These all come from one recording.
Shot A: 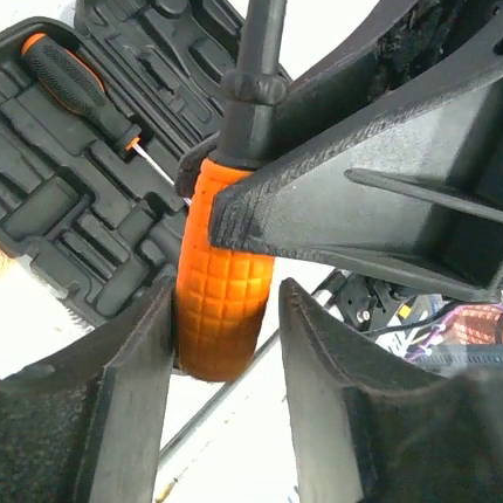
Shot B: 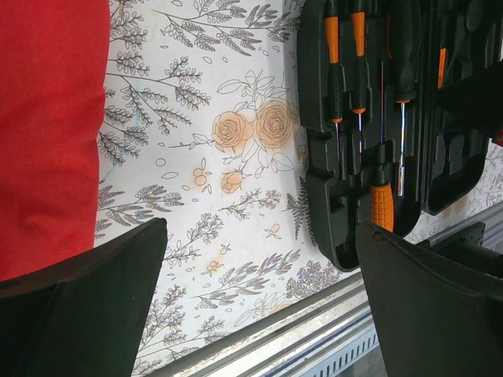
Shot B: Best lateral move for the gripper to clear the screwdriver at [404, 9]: left.
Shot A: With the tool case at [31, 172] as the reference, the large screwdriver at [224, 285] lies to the right in the picture.
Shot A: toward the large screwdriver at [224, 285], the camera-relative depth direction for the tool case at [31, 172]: closer
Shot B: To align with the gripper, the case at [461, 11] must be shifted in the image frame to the left.
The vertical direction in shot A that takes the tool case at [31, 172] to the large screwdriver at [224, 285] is down.
